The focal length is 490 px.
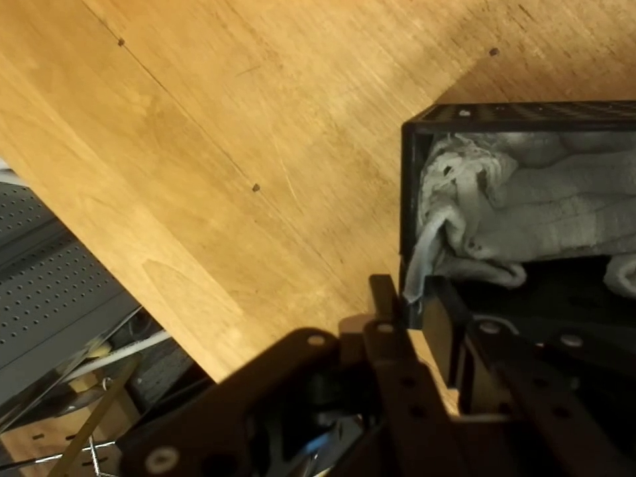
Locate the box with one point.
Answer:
(407, 199)

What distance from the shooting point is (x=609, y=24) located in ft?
0.825

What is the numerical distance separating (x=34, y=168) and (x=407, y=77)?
30.1 cm

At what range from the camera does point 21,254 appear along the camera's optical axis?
35.57 inches

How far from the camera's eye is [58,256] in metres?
1.093

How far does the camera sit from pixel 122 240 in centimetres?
38.8

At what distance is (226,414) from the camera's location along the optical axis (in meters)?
0.094

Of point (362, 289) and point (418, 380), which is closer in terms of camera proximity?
point (418, 380)

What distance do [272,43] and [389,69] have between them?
0.249 feet

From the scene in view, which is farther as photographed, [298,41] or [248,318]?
[248,318]

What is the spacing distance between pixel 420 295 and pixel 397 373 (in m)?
0.073

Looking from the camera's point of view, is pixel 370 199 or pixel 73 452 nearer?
pixel 370 199

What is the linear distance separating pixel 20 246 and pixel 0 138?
58.1 cm

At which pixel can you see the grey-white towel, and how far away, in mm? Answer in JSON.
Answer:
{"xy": [564, 205], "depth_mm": 203}

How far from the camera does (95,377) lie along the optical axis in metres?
1.711

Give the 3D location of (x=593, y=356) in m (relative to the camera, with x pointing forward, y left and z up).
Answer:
(0.113, -0.064, -0.027)

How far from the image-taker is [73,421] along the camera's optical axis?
1.571 m

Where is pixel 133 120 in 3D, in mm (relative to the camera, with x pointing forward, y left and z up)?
(351, 133, 85)

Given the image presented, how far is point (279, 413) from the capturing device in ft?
0.332
